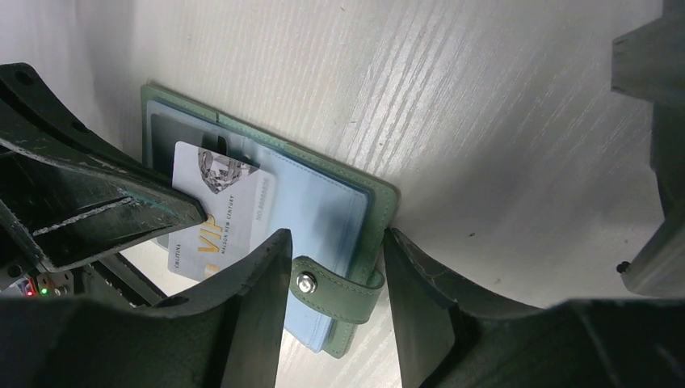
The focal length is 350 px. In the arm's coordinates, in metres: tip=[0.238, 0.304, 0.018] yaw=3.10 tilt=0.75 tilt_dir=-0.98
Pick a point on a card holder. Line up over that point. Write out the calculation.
Card holder: at (343, 298)
Going straight down, the gripper lands at: (348, 226)
Offset right in the picture ≈ 0.006 m
Offset up in the picture ≈ -0.026 m
Picture right, in the arm's axes = (cos(yaw), sin(yaw)) = (cos(3.10), sin(3.10)) = (-0.999, 0.042)
Picture up, in the arm's axes = (-sin(yaw), cos(yaw)) = (-0.042, -0.999)
Move = offset right · picture right + offset up · picture up = 0.006 · (-0.999, 0.042) + (-0.026) · (-0.042, -0.999) = (-0.005, 0.026) m
Target = tip + move = (0.238, 0.304) + (-0.005, 0.026) = (0.233, 0.330) m
Distance to move = √((-0.005)² + 0.026²) = 0.026 m
Lined up to begin with (within 0.02 m)? 0.026 ≥ 0.02, so no
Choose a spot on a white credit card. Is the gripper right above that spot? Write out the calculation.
White credit card: at (232, 186)
Going straight down, the gripper lands at: (348, 226)
Offset right in the picture ≈ -0.062 m
Offset up in the picture ≈ 0.012 m
Picture right, in the arm's axes = (cos(yaw), sin(yaw)) = (cos(3.10), sin(3.10)) = (-0.999, 0.042)
Picture up, in the arm's axes = (-sin(yaw), cos(yaw)) = (-0.042, -0.999)
Move = offset right · picture right + offset up · picture up = -0.062 · (-0.999, 0.042) + 0.012 · (-0.042, -0.999) = (0.061, -0.015) m
Target = tip + move = (0.238, 0.304) + (0.061, -0.015) = (0.299, 0.289) m
Distance to move = √(0.061² + (-0.015)²) = 0.063 m
Lined up (within 0.02 m)? 0.063 ≥ 0.02, so no
